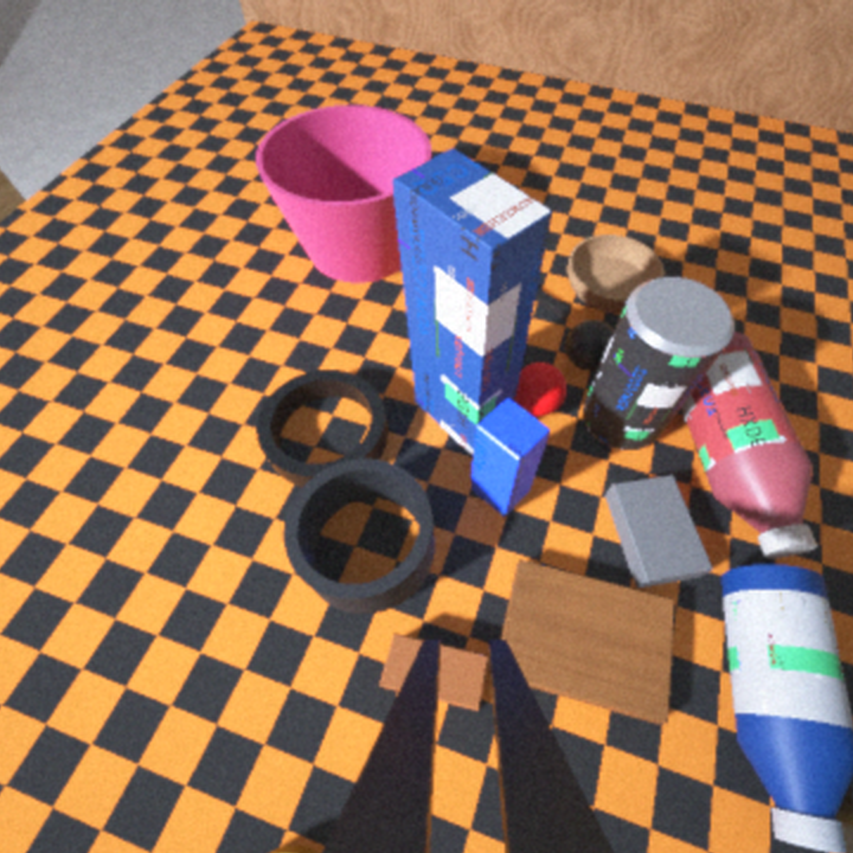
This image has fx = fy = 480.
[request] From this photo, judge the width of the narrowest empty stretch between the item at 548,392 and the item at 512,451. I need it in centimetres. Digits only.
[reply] 5
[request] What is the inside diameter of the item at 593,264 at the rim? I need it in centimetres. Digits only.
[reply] 8
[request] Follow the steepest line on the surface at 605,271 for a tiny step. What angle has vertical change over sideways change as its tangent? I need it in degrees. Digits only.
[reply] 0
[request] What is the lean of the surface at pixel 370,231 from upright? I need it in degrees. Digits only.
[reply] 12
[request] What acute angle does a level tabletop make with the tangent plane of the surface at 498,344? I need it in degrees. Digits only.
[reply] 90
